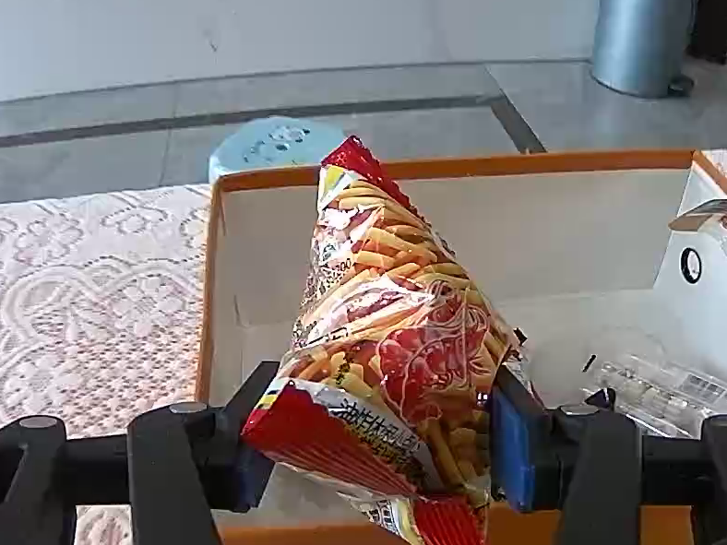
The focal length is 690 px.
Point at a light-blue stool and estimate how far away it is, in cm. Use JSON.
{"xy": [278, 147], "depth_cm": 111.2}
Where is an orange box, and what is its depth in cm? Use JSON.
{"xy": [213, 303], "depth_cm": 29.2}
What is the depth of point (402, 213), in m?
0.152
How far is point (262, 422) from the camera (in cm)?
10.4
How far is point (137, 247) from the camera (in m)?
0.484
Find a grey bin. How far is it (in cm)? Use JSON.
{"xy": [647, 8], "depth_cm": 153.6}
